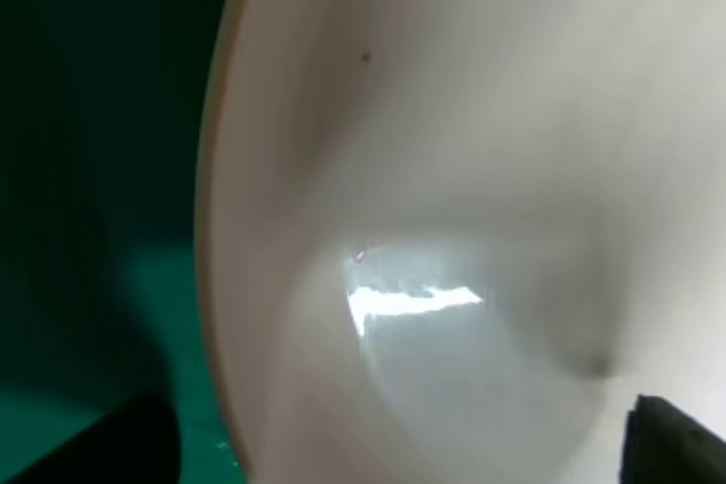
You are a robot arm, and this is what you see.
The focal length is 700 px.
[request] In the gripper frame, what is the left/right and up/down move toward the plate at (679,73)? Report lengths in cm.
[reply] 3.6cm right, 4.6cm up
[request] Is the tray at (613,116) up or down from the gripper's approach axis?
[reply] up
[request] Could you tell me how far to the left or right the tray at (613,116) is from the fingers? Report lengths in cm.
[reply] 2.8cm right
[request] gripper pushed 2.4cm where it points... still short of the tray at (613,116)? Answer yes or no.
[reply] no
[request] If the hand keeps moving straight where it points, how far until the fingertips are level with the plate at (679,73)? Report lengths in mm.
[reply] about 14mm
